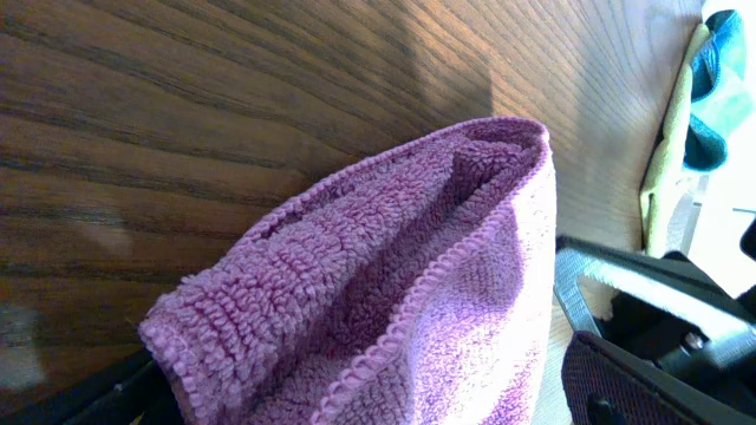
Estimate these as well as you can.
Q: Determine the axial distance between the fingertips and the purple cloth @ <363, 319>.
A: 0.006 m
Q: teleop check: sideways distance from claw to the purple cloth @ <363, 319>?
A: 0.004 m to the left
